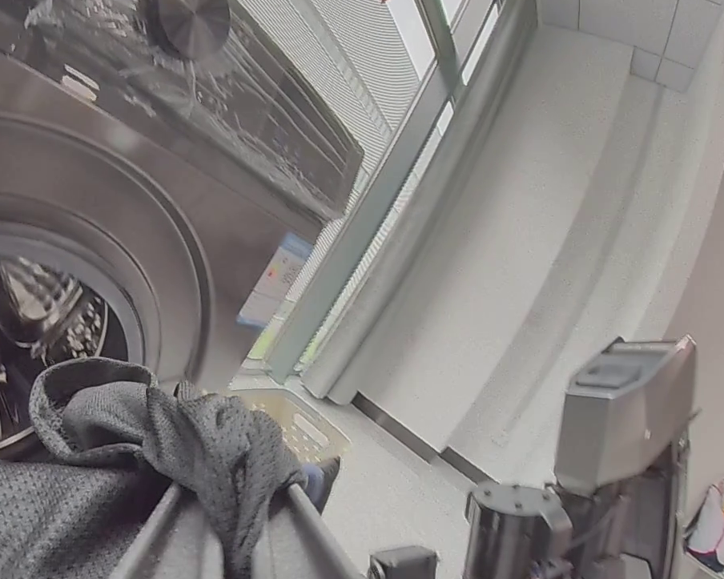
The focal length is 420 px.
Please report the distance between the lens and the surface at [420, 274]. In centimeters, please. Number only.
254.2

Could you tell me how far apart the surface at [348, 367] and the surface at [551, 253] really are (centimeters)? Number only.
133.4

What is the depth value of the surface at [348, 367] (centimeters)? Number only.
244.7

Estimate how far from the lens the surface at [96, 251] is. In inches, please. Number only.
10.1

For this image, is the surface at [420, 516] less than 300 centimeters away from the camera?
yes

